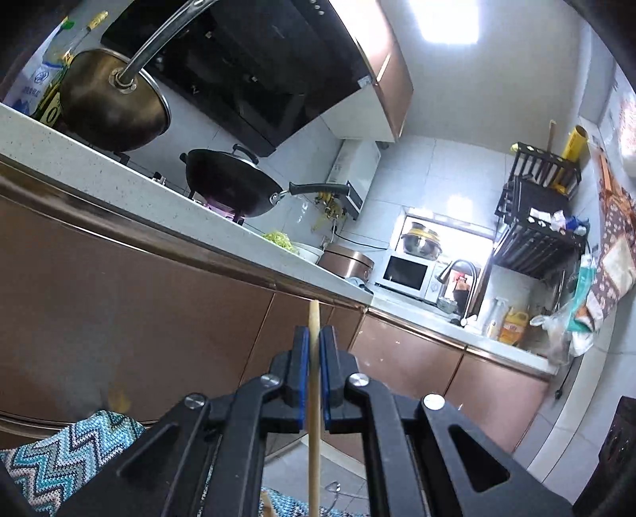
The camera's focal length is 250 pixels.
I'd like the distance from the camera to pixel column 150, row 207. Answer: 23.3 cm
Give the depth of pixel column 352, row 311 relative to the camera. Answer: 88.9 cm
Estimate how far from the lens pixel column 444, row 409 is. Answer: 6.2 cm
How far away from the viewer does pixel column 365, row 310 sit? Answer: 99.0 cm
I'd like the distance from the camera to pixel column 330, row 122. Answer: 126.0 cm
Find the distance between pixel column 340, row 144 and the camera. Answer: 144.9 cm
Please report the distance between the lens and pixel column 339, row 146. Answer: 144.9 cm
